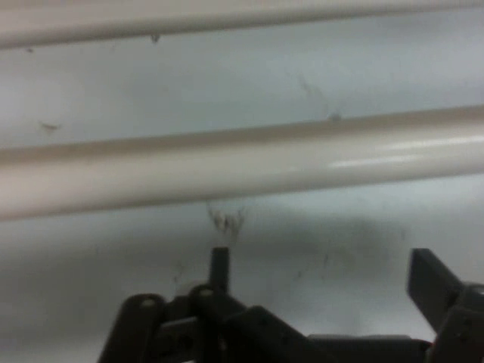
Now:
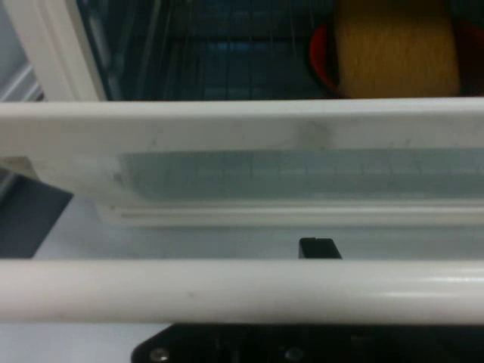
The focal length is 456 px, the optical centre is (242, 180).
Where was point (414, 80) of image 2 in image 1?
out of view
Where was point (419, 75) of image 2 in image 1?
out of view
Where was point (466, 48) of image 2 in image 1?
out of view
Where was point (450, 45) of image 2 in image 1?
out of view
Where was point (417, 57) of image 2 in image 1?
out of view
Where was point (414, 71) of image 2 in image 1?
out of view
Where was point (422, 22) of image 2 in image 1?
out of view
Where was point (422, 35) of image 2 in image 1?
out of view
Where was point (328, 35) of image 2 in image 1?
out of view
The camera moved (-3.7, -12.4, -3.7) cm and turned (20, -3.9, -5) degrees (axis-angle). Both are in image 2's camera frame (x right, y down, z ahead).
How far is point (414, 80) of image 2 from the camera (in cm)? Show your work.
In image 1: out of view, so can't triangulate
Estimated depth: about 38.2 cm
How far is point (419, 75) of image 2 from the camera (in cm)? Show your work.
In image 1: out of view, so can't triangulate
Estimated depth: about 38.3 cm
